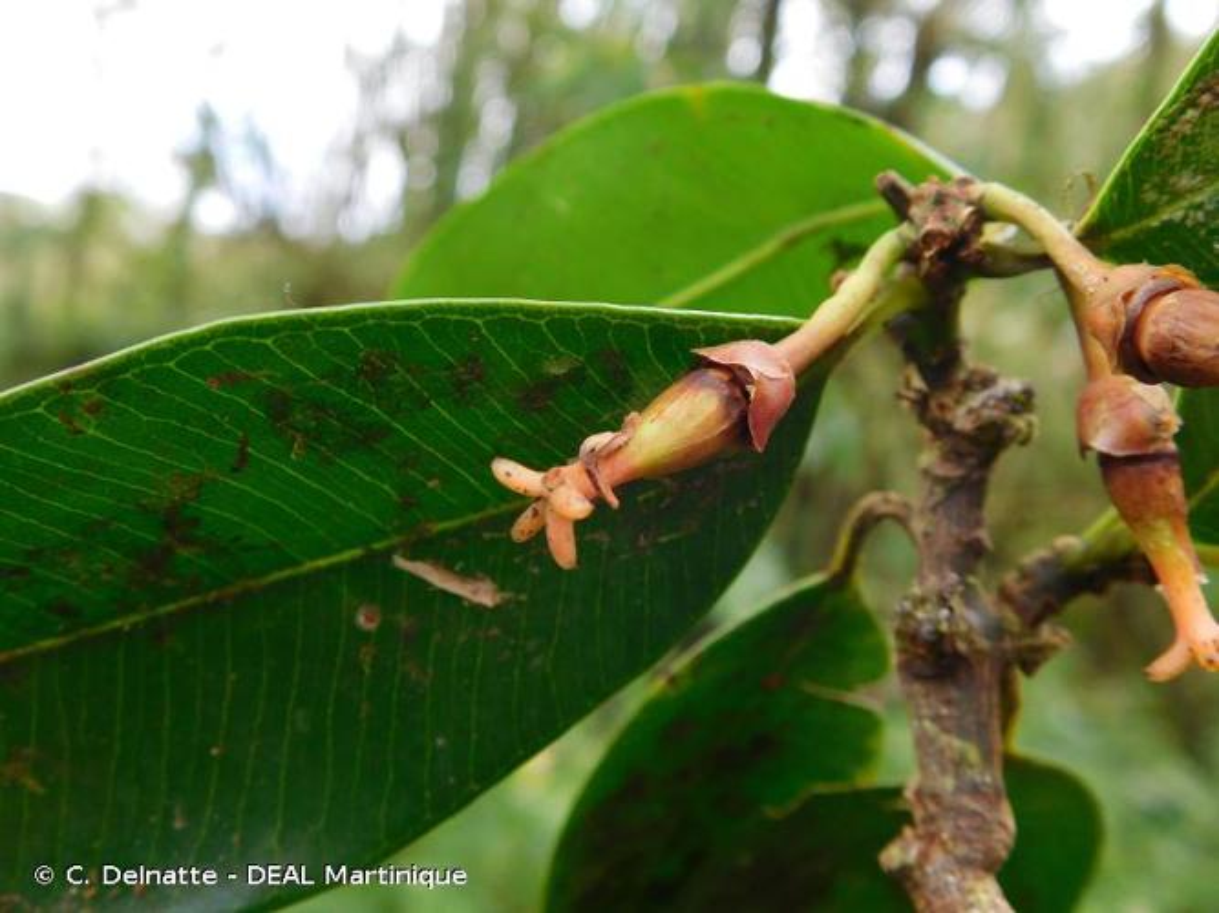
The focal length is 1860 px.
Looking at this photo, what's the depth of the twig seen at 953,616?
15.6 cm
Is the twig seen at 953,616 small enough across to fit a 1.9 cm opening? Yes or no?
yes
Along its longest axis, how long is the small pink flower part seen at 657,442?
2.1 cm
Estimate depth: the small pink flower part seen at 657,442.
12.3 cm
Work out whether the green stem seen at 1062,258 or the green leaf seen at 680,205 is the more distant one.
the green leaf
How long is the green stem seen at 1062,258 physically?
1.6 cm
